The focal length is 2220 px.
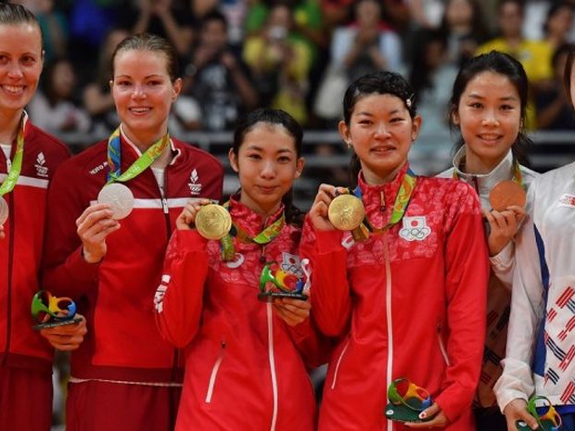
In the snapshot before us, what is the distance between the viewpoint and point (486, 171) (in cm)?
956

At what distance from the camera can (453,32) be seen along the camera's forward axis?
63.9 ft

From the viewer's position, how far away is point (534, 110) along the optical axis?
725 inches

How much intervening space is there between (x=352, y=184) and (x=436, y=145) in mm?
9326

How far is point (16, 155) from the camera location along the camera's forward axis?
9449 millimetres

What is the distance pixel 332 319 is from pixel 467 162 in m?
1.25

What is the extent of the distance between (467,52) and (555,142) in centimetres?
141

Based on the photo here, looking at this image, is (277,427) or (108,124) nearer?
(277,427)

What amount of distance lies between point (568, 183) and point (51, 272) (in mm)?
2277

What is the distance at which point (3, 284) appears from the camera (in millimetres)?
9214

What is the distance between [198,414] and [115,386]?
0.66 metres

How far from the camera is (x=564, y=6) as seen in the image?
19.5 metres

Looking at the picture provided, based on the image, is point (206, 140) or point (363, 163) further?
point (206, 140)

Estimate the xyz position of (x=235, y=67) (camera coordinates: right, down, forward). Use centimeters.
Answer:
(-46, -130, 1942)

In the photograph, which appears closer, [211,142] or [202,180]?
[202,180]

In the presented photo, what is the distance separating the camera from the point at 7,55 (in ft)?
30.8

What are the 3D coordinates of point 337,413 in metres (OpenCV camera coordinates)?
(0.19, 0.77, 8.61)

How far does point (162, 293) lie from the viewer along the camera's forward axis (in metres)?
8.91

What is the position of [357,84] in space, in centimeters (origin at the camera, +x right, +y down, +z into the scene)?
(29, -54, 916)

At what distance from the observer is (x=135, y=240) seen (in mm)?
9385

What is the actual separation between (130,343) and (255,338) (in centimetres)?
66
